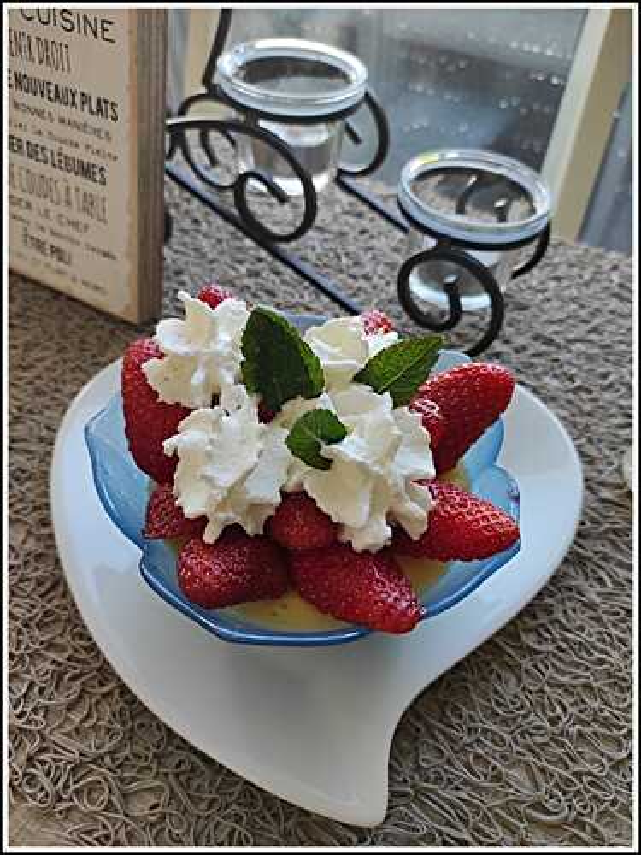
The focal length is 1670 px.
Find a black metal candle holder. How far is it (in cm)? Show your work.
Pixel: (310, 200)
Edges: (170, 115), (501, 306)
Size in the image = √((501 - 170)² + (306 - 115)²) = 382 px
Physical size ≈ 17.3 cm
Depth = focal length · physical size / size in the image = 1670 · 17.3 / 382 = 75.6 cm
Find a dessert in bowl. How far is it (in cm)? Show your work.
Pixel: (305, 471)
Edges: (86, 430), (517, 512)
Size in the image = √((517 - 86)² + (512 - 430)²) = 439 px
Physical size ≈ 14.8 cm
Depth = focal length · physical size / size in the image = 1670 · 14.8 / 439 = 56.3 cm
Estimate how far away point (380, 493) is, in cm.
55.3
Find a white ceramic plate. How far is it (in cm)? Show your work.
Pixel: (298, 691)
Edges: (103, 650), (544, 583)
Size in the image = √((544 - 103)² + (650 - 583)²) = 446 px
Physical size ≈ 15.4 cm
Depth = focal length · physical size / size in the image = 1670 · 15.4 / 446 = 57.7 cm
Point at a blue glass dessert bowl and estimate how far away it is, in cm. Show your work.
Pixel: (243, 626)
Edges: (110, 517), (517, 544)
Size in the image = √((517 - 110)² + (544 - 517)²) = 408 px
Physical size ≈ 14.3 cm
Depth = focal length · physical size / size in the image = 1670 · 14.3 / 408 = 58.5 cm
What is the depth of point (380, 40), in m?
1.013
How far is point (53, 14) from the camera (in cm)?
65.9
